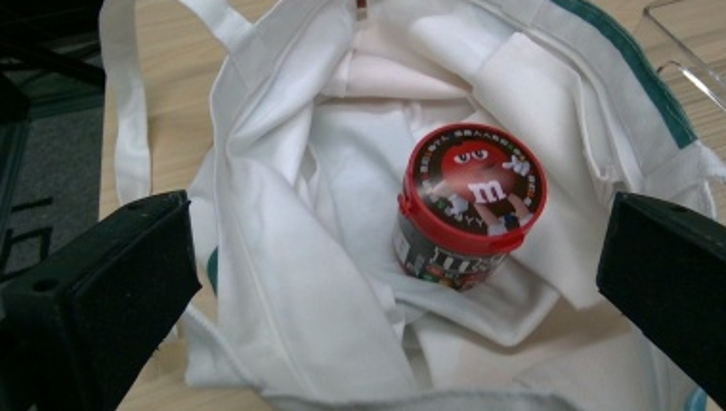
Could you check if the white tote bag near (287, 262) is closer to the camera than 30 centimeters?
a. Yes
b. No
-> a. Yes
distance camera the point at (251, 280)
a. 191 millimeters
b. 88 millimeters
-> a. 191 millimeters
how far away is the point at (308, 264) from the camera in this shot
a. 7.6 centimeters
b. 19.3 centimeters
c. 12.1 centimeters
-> b. 19.3 centimeters
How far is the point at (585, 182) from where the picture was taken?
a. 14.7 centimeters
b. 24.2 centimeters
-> b. 24.2 centimeters
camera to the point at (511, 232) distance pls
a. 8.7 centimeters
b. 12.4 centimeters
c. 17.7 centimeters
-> c. 17.7 centimeters
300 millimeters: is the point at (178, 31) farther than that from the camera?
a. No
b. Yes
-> b. Yes
